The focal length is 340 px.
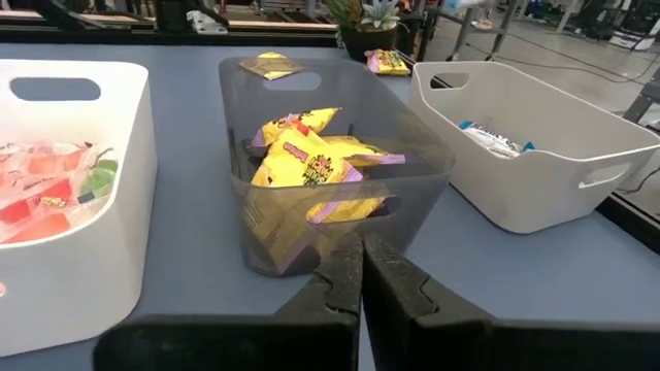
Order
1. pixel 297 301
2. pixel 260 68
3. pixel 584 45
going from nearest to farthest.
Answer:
1. pixel 297 301
2. pixel 260 68
3. pixel 584 45

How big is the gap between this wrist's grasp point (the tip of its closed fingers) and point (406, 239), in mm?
127

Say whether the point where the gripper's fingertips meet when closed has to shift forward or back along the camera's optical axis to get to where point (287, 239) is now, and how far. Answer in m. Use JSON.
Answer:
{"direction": "forward", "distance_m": 0.085}

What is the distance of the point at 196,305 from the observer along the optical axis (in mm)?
197

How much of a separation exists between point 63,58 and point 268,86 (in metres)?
0.335

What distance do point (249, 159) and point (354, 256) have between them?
0.250 m

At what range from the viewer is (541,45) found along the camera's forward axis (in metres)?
3.805

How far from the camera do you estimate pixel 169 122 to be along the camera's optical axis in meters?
0.356

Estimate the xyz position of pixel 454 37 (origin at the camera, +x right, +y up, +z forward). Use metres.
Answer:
(1.252, 1.561, 3.444)

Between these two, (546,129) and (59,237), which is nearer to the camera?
(59,237)

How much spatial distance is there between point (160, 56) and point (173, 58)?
21 mm

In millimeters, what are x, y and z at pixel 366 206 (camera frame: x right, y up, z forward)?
(19, -10, 190)

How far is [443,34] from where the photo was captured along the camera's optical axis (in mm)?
3487

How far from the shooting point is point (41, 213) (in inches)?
7.74

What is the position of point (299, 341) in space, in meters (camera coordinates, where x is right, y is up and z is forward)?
(-0.004, -0.016, 0.036)

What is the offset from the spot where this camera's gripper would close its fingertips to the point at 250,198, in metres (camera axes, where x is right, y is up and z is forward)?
(-0.053, 0.014, 0.063)

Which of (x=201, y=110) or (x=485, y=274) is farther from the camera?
(x=201, y=110)

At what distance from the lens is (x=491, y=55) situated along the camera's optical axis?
127.56 inches

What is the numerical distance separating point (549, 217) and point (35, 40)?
660 millimetres

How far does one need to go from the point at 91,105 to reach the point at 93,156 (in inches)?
2.23

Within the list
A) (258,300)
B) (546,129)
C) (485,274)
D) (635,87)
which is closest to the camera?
(258,300)

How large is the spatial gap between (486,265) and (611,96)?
372.3cm

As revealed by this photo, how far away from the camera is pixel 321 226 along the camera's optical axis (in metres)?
0.192

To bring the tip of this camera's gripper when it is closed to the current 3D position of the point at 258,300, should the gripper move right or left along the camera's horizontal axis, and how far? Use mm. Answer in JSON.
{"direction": "left", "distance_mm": 56}

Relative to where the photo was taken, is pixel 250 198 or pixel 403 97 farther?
pixel 403 97

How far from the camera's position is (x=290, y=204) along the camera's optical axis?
175 mm

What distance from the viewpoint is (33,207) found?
0.200 m
